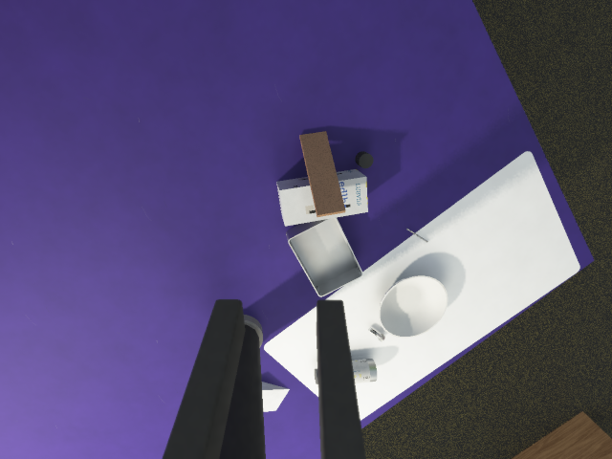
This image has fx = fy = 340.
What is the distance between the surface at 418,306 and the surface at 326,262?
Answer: Roughly 23 cm.
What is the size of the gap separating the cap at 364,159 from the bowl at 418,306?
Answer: Roughly 22 cm.
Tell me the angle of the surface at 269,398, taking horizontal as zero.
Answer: Roughly 19 deg.
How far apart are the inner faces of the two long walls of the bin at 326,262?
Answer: Roughly 9 cm.
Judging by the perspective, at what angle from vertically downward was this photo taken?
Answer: Roughly 24 deg.
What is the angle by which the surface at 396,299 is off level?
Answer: Roughly 0 deg.
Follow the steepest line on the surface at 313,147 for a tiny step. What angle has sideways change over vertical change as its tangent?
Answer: Roughly 50 deg.
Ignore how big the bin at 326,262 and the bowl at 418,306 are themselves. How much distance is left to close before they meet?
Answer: Roughly 6 cm.
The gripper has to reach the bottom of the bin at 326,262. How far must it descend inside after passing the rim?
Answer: Roughly 3 cm.
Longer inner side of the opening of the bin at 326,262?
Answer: Roughly 13 cm.
